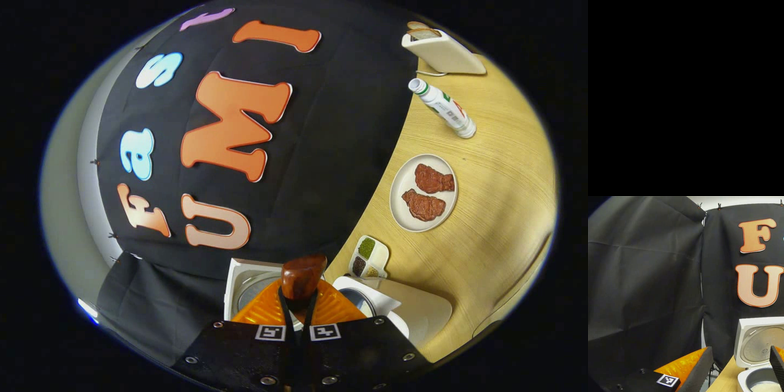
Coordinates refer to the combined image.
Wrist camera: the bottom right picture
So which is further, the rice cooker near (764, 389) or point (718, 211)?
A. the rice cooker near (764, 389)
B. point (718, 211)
B
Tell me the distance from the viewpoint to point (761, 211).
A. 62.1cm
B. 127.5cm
A
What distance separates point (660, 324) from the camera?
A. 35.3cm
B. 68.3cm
B
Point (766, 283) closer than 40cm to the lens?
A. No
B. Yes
A
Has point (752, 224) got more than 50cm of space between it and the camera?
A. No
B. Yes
B
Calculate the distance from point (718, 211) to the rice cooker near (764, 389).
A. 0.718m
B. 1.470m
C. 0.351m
B
